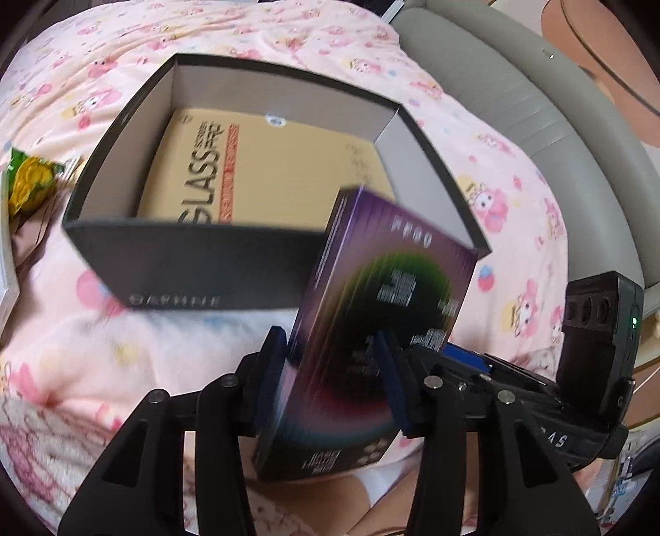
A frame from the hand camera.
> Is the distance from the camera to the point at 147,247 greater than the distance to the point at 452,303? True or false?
false
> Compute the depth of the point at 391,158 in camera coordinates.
about 11.5 in
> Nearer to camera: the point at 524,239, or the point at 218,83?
the point at 218,83
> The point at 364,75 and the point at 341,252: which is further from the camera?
the point at 364,75
